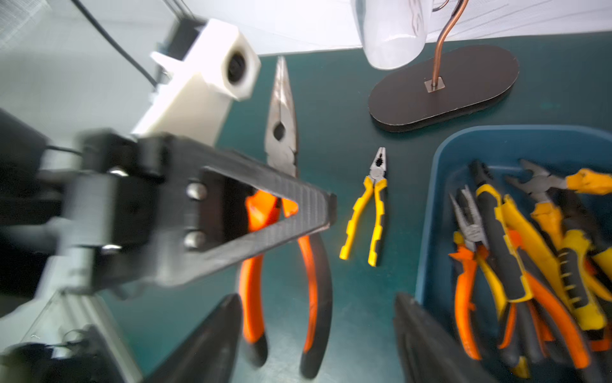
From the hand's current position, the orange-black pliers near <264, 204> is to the left.
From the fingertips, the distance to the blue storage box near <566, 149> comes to 0.326 m.
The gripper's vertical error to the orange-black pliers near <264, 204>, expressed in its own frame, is 0.026 m up.
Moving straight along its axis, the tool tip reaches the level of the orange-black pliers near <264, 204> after 0.041 m.
